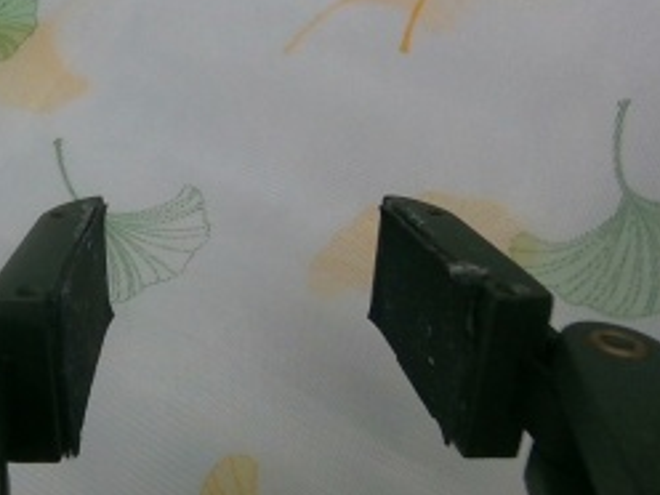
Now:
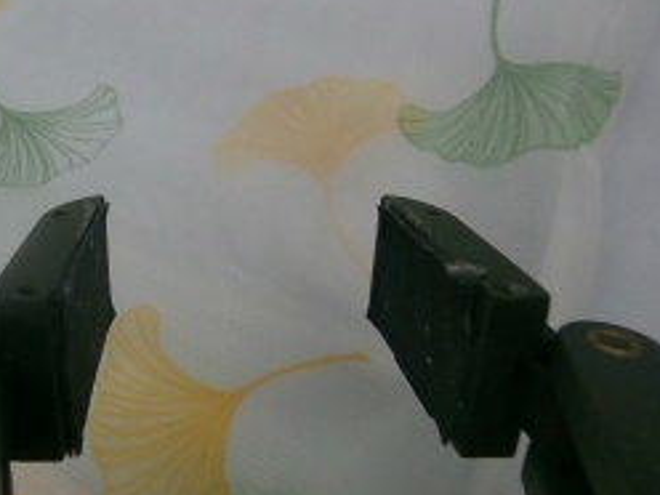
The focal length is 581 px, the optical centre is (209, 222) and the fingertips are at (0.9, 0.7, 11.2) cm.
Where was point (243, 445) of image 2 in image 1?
out of view
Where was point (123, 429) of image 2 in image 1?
out of view
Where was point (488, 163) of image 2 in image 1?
[618, 314]
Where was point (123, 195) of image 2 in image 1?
[211, 314]
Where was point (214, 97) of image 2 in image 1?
[308, 207]
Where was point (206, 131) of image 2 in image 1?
[300, 247]
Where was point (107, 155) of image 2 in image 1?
[195, 269]
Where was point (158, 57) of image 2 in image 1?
[248, 158]
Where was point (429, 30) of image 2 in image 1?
[544, 148]
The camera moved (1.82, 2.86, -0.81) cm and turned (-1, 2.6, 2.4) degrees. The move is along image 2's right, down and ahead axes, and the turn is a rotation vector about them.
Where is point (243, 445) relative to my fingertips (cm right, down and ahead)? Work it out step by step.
Same point in image 1: out of view, so can't triangulate
Estimated depth ~ 12.5 cm
Right of the camera = (x - centre x) * depth / focal length = (243 - 209) * 12.5 / 581 = 0.7 cm
Down from the camera = (y - centre y) * depth / focal length = (445 - 222) * 12.5 / 581 = 4.8 cm
Offset = (right, down, depth) - fingertips = (0.7, 4.8, 12.5) - (0.9, 0.7, 11.2) = (-0.2, 4.1, 1.3) cm
Would the fingertips close on that exact spot? no
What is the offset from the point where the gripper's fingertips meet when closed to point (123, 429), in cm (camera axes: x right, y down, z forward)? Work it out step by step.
Same point in image 1: out of view, so can't triangulate
Estimated depth ~ 13.0 cm
Right of the camera = (x - centre x) * depth / focal length = (123 - 209) * 13.0 / 581 = -1.9 cm
Down from the camera = (y - centre y) * depth / focal length = (429 - 222) * 13.0 / 581 = 4.6 cm
Offset = (right, down, depth) - fingertips = (-1.9, 4.6, 13.0) - (0.9, 0.7, 11.2) = (-2.8, 3.9, 1.8) cm
Would the fingertips close on that exact spot? no
